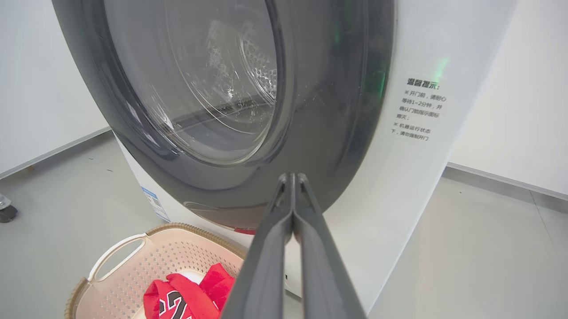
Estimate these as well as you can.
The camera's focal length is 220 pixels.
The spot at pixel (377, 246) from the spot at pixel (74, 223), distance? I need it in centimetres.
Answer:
79.0 centimetres.
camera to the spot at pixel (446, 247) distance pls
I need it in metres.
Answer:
0.569 metres.
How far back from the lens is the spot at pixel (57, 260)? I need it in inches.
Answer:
19.7 inches.
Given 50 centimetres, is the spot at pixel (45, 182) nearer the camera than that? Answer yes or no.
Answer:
No.
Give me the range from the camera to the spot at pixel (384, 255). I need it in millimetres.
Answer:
223 millimetres.
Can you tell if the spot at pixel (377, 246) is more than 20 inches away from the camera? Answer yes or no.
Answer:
No.
